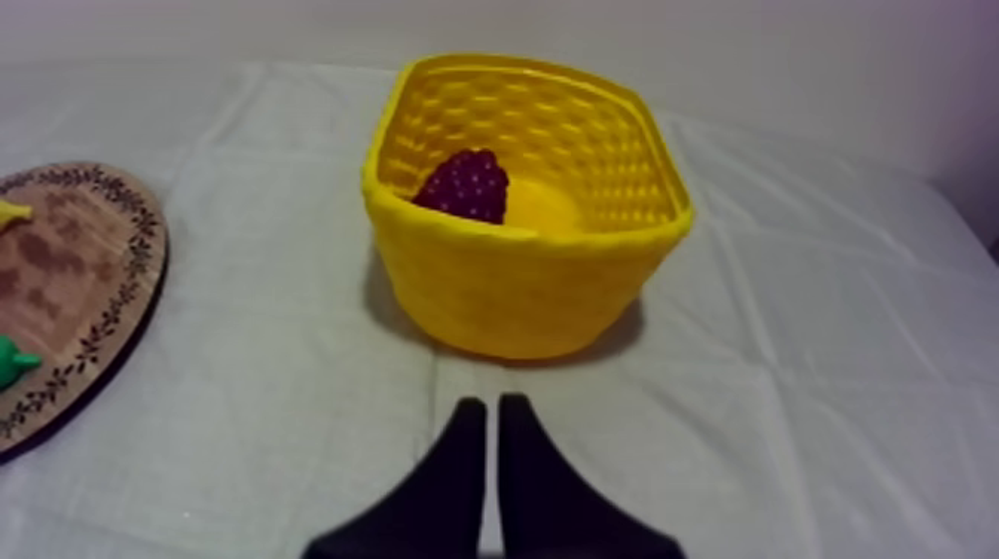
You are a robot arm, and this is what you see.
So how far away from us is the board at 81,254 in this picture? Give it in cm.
33.4 centimetres

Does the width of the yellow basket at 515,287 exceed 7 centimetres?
yes

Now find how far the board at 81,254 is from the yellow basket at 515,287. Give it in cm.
32.1 centimetres

